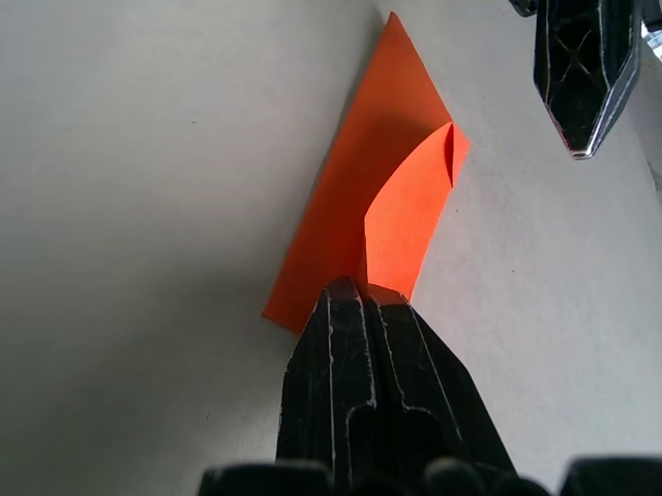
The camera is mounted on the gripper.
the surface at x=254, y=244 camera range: 0.101 metres
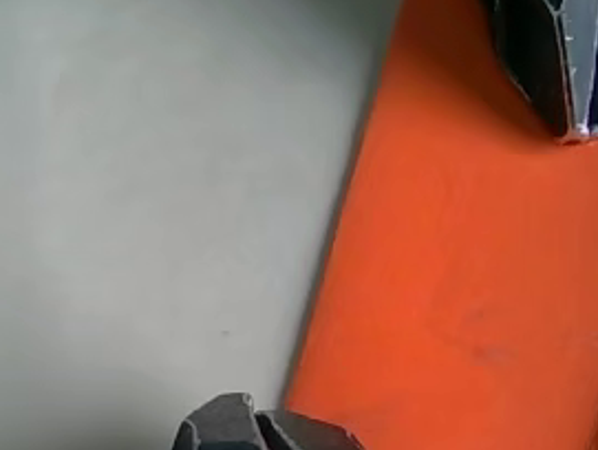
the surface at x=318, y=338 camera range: 0.123 metres
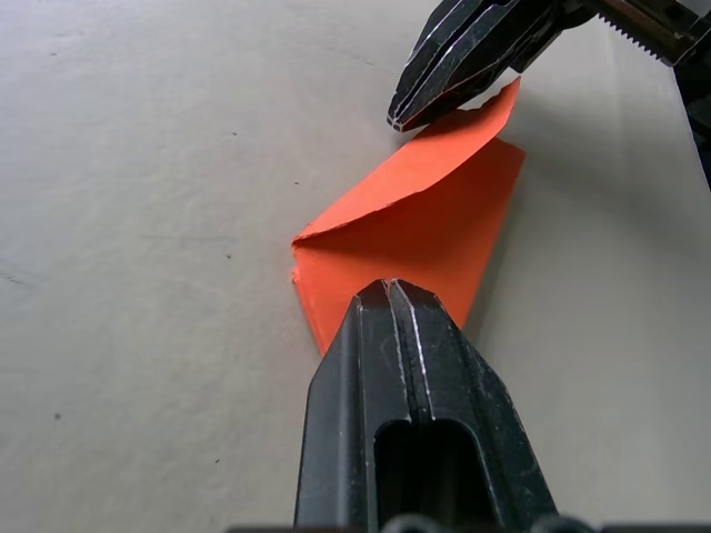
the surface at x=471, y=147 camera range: 0.138 metres
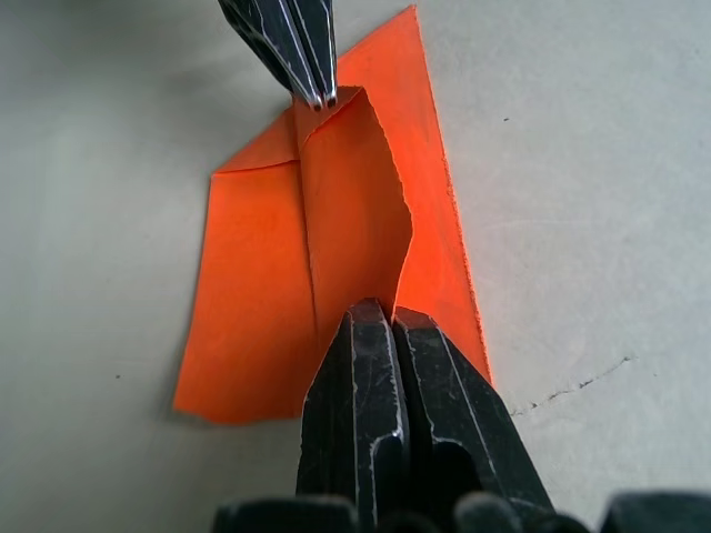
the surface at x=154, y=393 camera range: 0.105 metres
